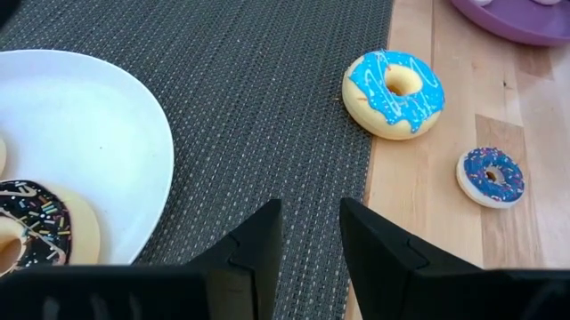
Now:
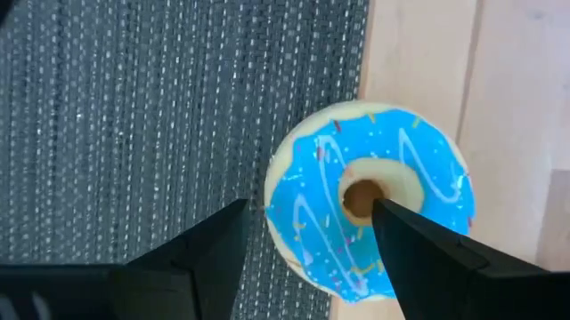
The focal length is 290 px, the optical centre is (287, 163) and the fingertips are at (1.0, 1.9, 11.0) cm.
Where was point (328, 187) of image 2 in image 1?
[380, 69]
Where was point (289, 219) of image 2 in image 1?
[362, 76]
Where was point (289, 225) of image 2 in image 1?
[362, 79]
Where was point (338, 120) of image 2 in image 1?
[384, 50]
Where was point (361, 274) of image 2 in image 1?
[397, 104]
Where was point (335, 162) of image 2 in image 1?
[384, 61]
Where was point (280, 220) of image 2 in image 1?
[358, 77]
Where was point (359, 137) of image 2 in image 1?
[393, 56]
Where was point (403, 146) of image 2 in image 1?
[411, 63]
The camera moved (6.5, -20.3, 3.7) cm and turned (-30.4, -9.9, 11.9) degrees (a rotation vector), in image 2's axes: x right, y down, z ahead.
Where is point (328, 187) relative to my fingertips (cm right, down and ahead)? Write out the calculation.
Same point in image 1: (380, 69)
Lens distortion: small
Without the rotation = (380, 69) rotated by (30.4, 9.9, -11.9) degrees = (446, -227)
Disparity in y = -227 − 187 = -414 px
Pixels from centre = -227 − 163 = -390 px
Depth = (focal length × move down − pixels from centre × move ahead) / disparity = (290 × (-20.3) − (-390) × 3.7) / (-414) = (-5887 − (-1443)) / (-414) = -4444 / (-414) = 10.7 cm
Right of the camera = (x − centre x) × depth / focal length = (328 − 287) × 10.7 / 290 = 1.5 cm
Down from the camera = (y − centre y) × depth / focal length = (187 − 163) × 10.7 / 290 = 0.9 cm
Offset = (right, down, depth) − fingertips = (1.5, 0.9, 10.7) − (1.0, 1.9, 11.0) = (0.5, -1.0, -0.3) cm
Would the fingertips close on that exact spot? maybe
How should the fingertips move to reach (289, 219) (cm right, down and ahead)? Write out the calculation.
Same point in image 1: (362, 76)
Lens distortion: small
Without the rotation = (362, 76) rotated by (30.4, 9.9, -11.9) degrees = (415, -199)
Disparity in y = -199 − 219 = -418 px
Pixels from centre = -199 − 163 = -362 px
Depth = (focal length × move down − pixels from centre × move ahead) / disparity = (290 × (-20.3) − (-362) × 3.7) / (-418) = (-5887 − (-1339.4)) / (-418) = -4547.6 / (-418) = 10.9 cm
Right of the camera = (x − centre x) × depth / focal length = (289 − 287) × 10.9 / 290 = 0.1 cm
Down from the camera = (y − centre y) × depth / focal length = (219 − 163) × 10.9 / 290 = 2.1 cm
Offset = (right, down, depth) − fingertips = (0.1, 2.1, 10.9) − (1.0, 1.9, 11.0) = (-0.9, 0.2, -0.1) cm
Would the fingertips close on that exact spot? yes
